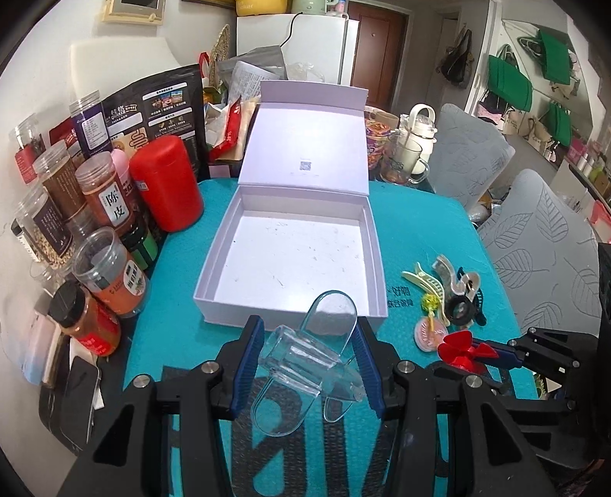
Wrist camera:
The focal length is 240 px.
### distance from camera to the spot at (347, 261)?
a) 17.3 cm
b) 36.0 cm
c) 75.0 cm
b)

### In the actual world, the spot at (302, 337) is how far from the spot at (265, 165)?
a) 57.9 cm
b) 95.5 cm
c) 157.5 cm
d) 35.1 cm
d)

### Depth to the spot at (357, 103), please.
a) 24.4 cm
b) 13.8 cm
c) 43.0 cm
c)

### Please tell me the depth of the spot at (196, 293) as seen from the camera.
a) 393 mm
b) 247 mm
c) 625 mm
b)

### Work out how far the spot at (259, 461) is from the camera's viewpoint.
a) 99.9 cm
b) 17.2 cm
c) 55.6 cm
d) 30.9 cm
b)

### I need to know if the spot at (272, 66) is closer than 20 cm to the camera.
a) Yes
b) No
b)

